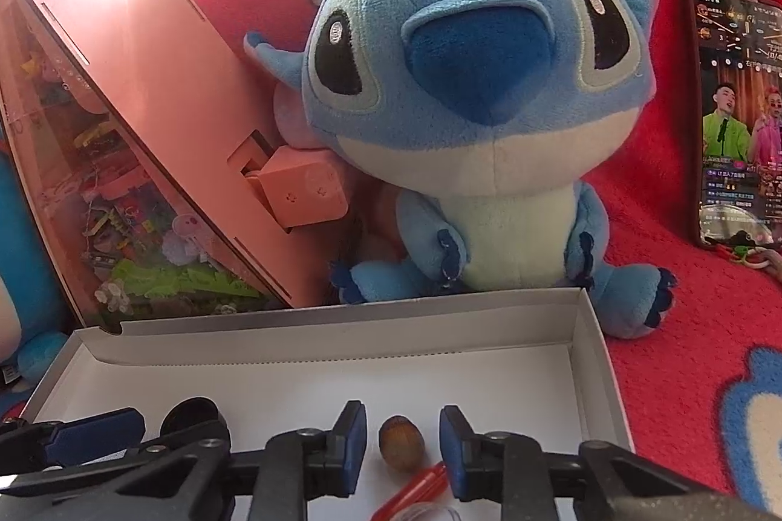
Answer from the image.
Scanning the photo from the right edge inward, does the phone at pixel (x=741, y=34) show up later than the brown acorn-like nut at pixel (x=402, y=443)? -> No
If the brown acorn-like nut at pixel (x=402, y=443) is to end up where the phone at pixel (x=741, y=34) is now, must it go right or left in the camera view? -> Right
